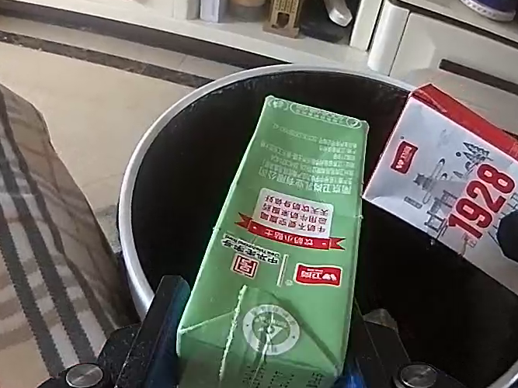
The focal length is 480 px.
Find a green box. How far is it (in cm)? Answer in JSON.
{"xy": [265, 320], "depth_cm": 8.8}
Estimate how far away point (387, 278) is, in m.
0.284
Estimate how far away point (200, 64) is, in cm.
114.5
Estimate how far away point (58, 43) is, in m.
1.157
